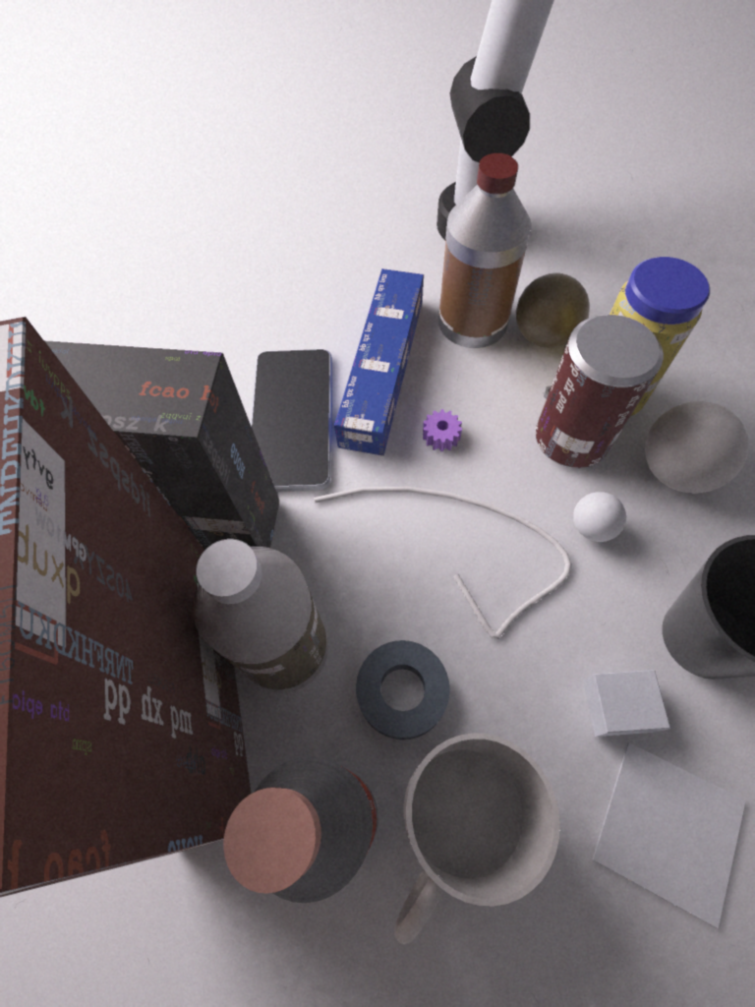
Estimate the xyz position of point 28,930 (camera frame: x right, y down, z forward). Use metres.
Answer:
(-0.222, 0.272, 0.375)

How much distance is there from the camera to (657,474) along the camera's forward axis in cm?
48.1

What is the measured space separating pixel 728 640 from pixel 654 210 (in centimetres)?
52.1

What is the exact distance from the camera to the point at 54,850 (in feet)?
0.54

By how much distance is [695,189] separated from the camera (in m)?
0.67

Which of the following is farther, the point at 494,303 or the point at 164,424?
the point at 494,303

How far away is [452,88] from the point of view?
54.8cm

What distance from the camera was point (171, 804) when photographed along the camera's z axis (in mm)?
257

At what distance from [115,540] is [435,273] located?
0.48 metres

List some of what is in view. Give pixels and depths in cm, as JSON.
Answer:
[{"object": "ball", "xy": [697, 446], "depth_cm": 44.5}]

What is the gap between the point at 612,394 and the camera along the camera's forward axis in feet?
1.37

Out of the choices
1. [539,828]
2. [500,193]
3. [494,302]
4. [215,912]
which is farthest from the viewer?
[494,302]

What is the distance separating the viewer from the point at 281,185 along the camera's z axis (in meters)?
0.69

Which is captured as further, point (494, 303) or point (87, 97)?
point (87, 97)

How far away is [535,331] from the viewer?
53.9 cm

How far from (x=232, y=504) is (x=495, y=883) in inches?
10.89

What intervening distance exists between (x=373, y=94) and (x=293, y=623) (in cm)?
74.9

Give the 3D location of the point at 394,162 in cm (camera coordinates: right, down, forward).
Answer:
(2.1, -41.0, 70.9)
